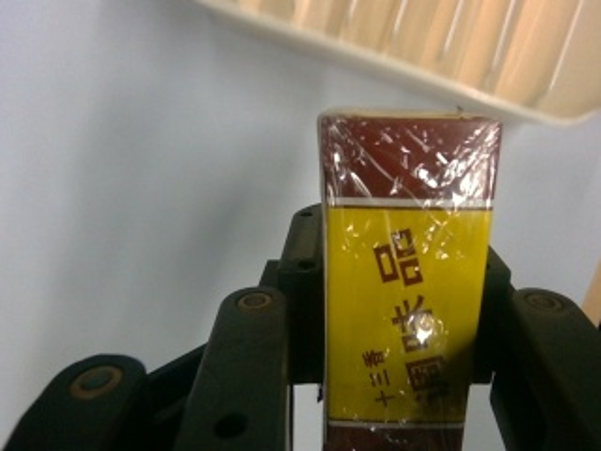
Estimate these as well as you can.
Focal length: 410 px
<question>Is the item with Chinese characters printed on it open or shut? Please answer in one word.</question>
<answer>Shut</answer>
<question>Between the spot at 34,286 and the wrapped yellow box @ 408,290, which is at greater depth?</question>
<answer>The spot at 34,286.</answer>
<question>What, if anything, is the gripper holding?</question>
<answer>A yellow and dark red box</answer>
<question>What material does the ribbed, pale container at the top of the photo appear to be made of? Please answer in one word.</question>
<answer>Plastic</answer>
